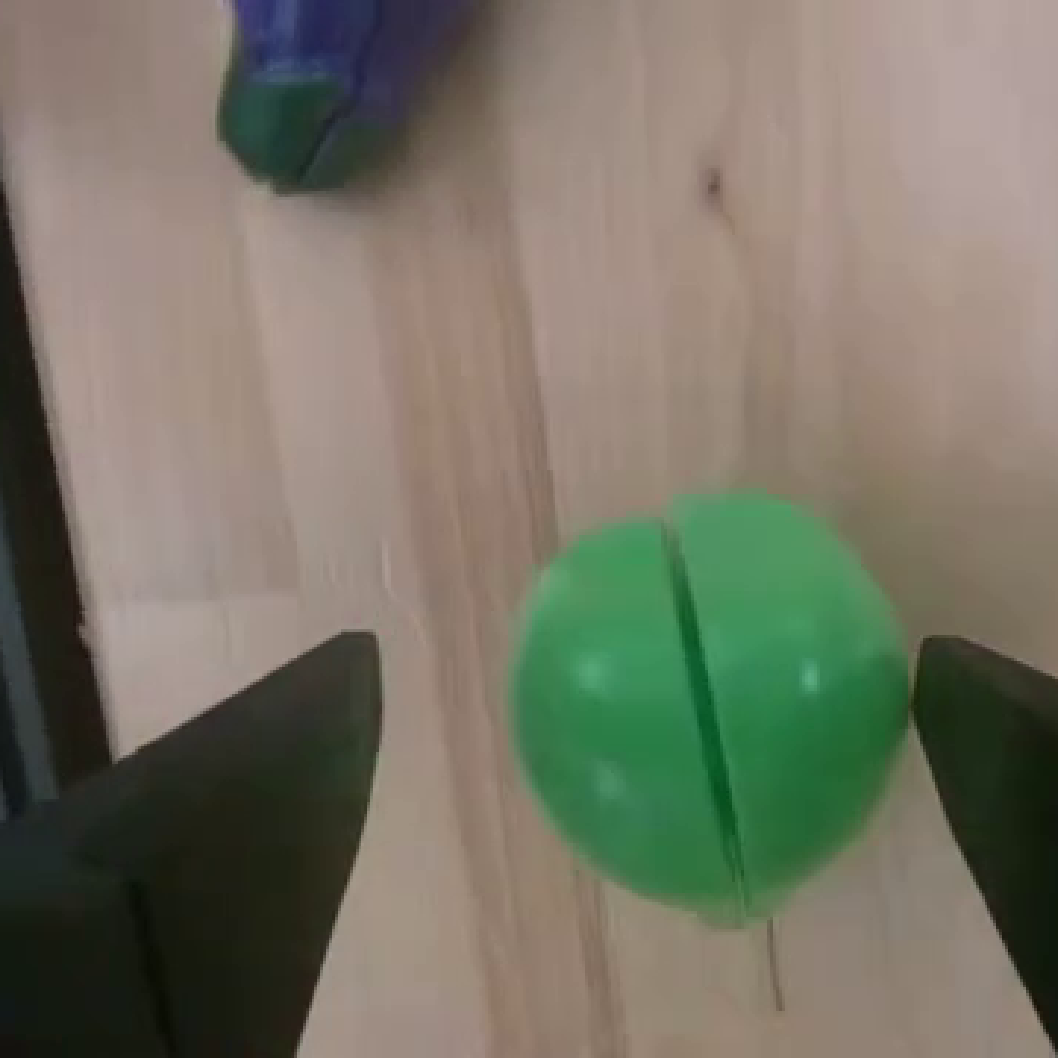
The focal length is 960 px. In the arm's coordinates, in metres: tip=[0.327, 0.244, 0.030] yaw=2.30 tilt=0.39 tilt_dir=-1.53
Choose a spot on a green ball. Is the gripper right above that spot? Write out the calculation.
Green ball: pixel (712, 706)
Going straight down, the gripper lands at: (667, 688)
Error right in the image ≈ 0.006 m
Error up in the image ≈ -0.001 m
Image right, in the arm's axes = (cos(yaw), sin(yaw)) = (cos(2.30), sin(2.30)) = (-0.666, 0.746)
Image up, in the arm's axes = (-sin(yaw), cos(yaw)) = (-0.746, -0.666)
Move = error right × image right + error up × image up = 0.006 × (-0.666, 0.746) + (-0.001) × (-0.746, -0.666) = (-0.003, 0.005) m
Goal = tip + move = (0.327, 0.244) + (-0.003, 0.005) = (0.324, 0.249) m
Length of the move = √((-0.003)² + 0.005²) = 0.006 m
Lined up (within 0.02 m)? 0.006 < 0.02, so yes
